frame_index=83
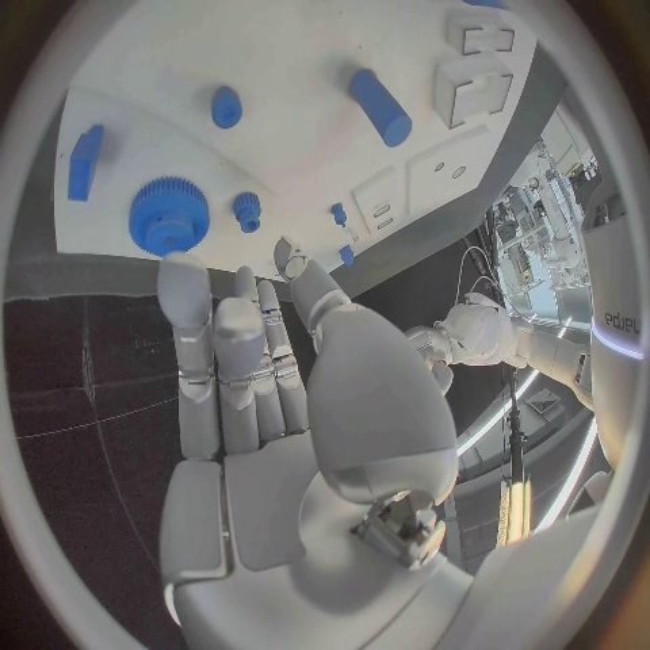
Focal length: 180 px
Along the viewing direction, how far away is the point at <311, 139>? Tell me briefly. Estimated at 0.095 metres.
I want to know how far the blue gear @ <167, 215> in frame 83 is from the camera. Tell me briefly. Approximately 0.087 metres.
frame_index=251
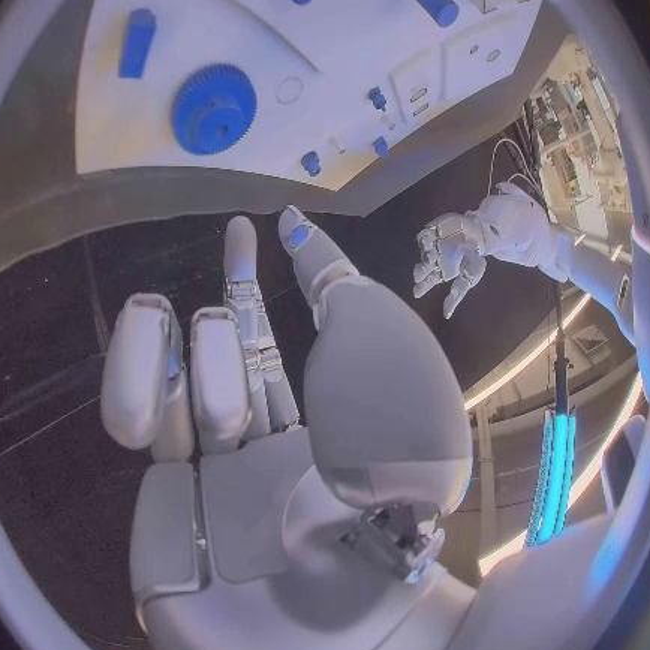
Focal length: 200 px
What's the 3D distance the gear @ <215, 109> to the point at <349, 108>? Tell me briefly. About 0.153 metres apart.
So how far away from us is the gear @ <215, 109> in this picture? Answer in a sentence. The camera is 0.082 metres from the gear @ <215, 109>.
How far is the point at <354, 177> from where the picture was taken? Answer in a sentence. I'd say 0.358 metres.
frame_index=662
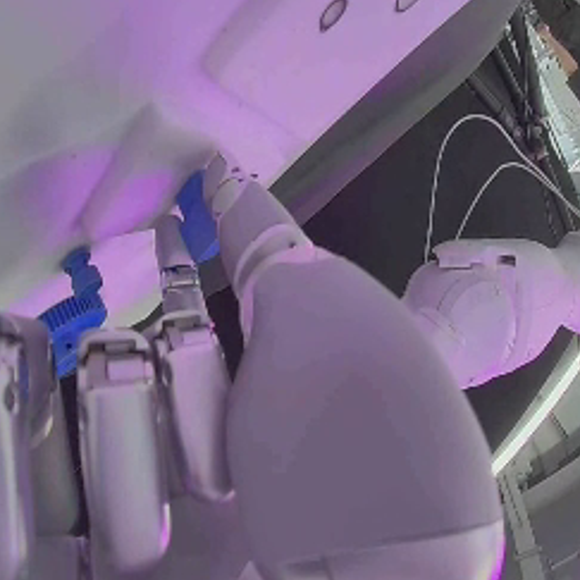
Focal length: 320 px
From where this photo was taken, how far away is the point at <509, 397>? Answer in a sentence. The depth is 1.089 metres.
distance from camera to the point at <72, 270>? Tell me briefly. 0.119 metres from the camera.
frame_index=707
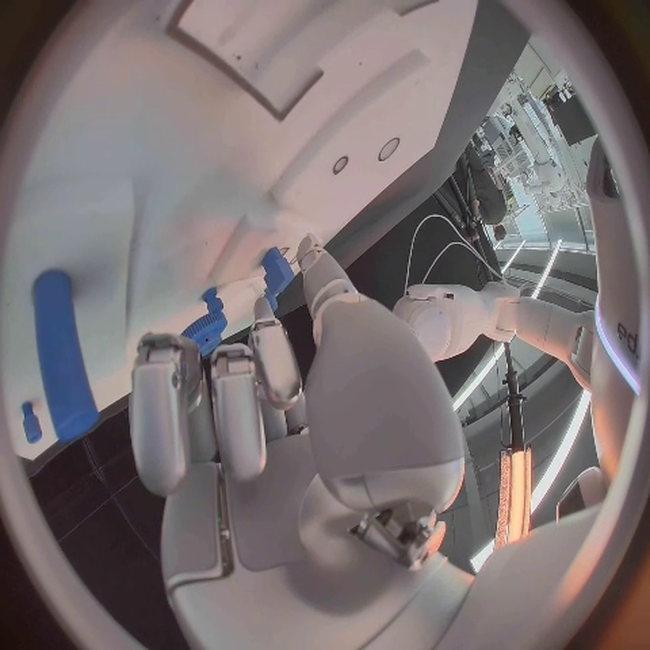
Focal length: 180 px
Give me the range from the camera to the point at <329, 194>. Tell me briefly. Estimated at 0.134 metres.
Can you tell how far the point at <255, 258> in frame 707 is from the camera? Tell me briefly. Around 0.139 metres.
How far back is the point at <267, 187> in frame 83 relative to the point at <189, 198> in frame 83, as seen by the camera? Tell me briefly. About 0.029 metres.
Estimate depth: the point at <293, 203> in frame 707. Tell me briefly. Close to 0.115 metres.
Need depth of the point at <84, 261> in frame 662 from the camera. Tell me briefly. Somewhere near 0.122 metres.
